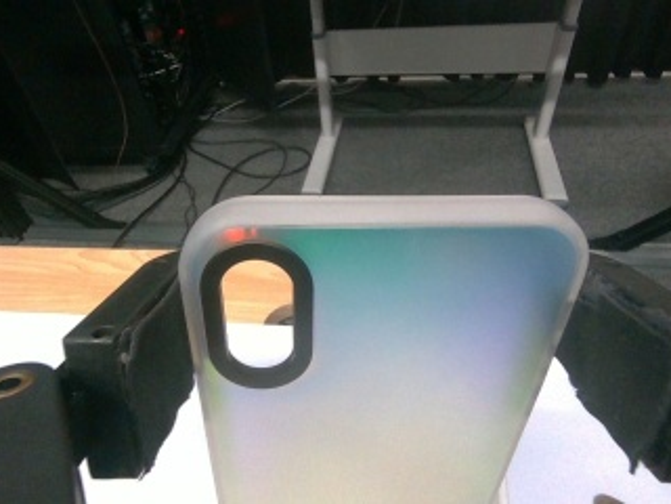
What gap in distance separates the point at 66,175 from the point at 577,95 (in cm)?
190.7

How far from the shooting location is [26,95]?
3.872ft

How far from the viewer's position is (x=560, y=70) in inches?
55.58

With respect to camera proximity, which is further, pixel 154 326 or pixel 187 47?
pixel 187 47

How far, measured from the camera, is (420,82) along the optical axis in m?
2.016

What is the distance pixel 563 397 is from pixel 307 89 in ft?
6.280

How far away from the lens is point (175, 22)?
1.758 m

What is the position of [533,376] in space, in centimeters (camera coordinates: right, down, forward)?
(3.7, 2.4, 8.6)

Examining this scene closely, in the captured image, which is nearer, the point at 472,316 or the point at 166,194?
the point at 472,316

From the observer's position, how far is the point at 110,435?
0.068m

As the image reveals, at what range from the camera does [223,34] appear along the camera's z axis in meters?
1.681

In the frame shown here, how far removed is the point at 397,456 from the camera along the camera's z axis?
0.313 ft

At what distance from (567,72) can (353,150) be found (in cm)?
100.5

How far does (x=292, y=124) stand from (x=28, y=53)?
0.919 meters

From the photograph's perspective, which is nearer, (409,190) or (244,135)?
(409,190)

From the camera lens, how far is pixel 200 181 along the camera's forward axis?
1619 mm

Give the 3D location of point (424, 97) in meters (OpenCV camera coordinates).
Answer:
(0.376, -0.652, 1.926)
